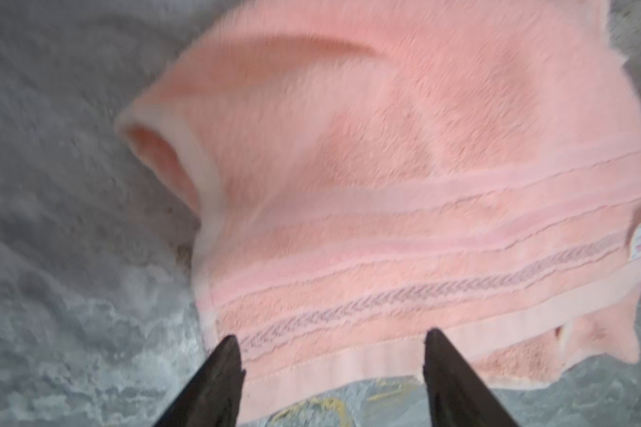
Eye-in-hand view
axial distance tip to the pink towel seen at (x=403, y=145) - 8.2 centimetres
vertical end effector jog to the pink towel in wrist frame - up by 2.6 centimetres
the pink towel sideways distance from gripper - right by 3.6 centimetres
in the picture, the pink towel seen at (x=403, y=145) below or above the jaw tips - above
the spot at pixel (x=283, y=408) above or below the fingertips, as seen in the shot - below
